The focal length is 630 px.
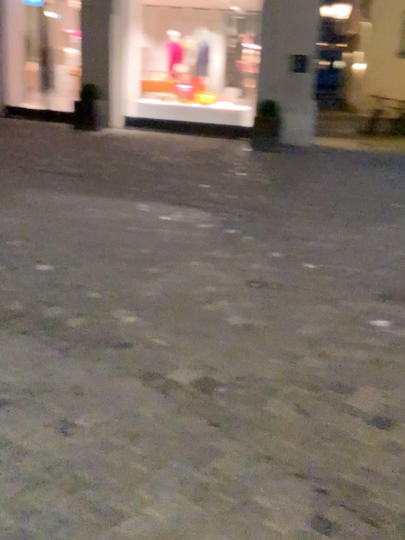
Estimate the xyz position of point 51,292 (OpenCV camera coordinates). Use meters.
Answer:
(-0.86, 0.13, 3.62)

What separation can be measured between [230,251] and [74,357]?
1807 millimetres

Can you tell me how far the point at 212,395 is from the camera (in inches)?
104

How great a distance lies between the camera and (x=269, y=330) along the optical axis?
3.24 m

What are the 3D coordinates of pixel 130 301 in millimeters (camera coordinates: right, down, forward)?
(-401, 174, 3544)

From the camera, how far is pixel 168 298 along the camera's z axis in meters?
3.60

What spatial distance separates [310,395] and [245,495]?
2.32ft

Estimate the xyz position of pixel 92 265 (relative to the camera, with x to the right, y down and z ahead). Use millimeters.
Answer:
(-705, -27, 4050)

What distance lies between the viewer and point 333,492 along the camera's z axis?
207 centimetres

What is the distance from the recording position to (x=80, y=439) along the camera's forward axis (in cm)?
229

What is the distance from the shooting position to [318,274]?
4075 millimetres

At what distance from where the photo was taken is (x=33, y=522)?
1.87 m

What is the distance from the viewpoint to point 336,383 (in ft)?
8.98

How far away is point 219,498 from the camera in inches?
79.7
